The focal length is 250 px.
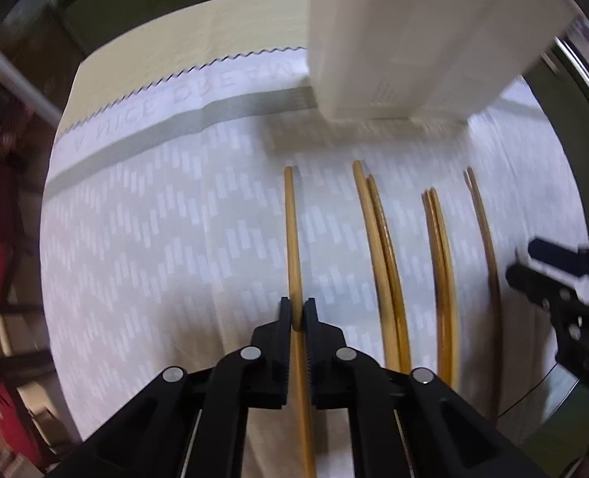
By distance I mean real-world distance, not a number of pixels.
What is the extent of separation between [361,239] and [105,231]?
163 millimetres

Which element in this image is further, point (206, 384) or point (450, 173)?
point (450, 173)

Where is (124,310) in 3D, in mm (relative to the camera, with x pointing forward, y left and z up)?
(122, 105, -44)

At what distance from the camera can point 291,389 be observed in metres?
0.117

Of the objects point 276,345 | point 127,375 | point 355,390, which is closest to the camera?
point 355,390

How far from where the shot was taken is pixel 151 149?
140 millimetres

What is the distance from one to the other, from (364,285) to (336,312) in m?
0.021

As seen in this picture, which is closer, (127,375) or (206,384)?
(206,384)

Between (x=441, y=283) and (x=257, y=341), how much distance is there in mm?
109

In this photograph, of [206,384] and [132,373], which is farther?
[132,373]

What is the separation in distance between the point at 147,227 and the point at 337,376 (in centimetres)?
13.0

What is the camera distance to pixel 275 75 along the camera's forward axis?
0.152 m

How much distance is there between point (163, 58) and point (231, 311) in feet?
0.740

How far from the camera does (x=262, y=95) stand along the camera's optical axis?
0.148 meters

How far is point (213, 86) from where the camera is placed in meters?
0.150

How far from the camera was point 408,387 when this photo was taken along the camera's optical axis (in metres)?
0.061

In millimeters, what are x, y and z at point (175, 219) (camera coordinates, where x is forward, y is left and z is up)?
(132, 69, 12)

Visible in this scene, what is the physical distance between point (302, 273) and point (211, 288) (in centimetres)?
5.0

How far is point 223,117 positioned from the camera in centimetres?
14.4

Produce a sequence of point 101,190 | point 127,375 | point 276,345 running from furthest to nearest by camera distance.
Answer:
point 101,190
point 127,375
point 276,345

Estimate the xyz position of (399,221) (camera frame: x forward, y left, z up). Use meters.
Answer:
(0.134, -0.061, 0.010)

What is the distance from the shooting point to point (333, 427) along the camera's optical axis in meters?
0.113

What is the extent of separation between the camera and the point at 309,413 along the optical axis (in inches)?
4.48
